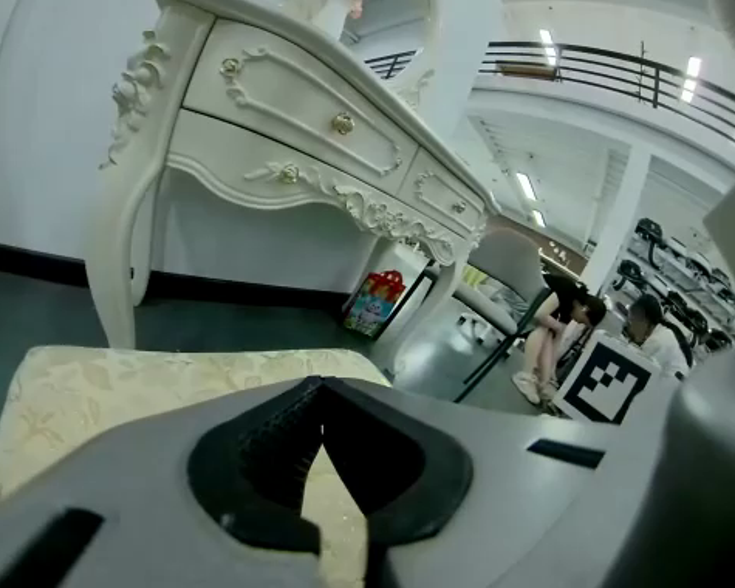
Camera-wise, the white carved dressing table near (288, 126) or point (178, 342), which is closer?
the white carved dressing table near (288, 126)
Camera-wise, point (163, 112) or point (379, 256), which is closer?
point (163, 112)
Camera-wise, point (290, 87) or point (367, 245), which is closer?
point (290, 87)
